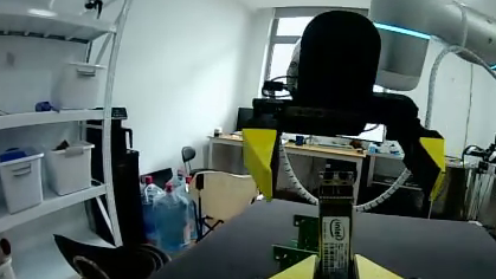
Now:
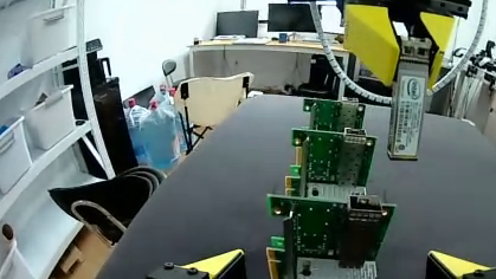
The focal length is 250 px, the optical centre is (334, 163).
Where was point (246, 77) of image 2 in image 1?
hidden
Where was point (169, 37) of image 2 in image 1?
[191, 123]
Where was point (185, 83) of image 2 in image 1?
[201, 174]
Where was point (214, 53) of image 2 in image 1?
[233, 148]
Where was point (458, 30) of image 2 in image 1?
[468, 125]
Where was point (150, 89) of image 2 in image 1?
[168, 171]
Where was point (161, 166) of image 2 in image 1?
[170, 248]
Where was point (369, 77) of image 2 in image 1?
[383, 182]
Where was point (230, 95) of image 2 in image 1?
[243, 193]
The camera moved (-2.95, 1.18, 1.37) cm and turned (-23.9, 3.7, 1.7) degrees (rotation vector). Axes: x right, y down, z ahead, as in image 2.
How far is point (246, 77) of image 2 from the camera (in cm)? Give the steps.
Match in image 1: hidden, so can't triangulate
Depth by eye ≈ 135.7 cm
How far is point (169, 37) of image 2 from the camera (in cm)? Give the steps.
Match in image 1: (191, 123)
Lens distortion: too large to triangulate
Depth by eye ≈ 190.2 cm
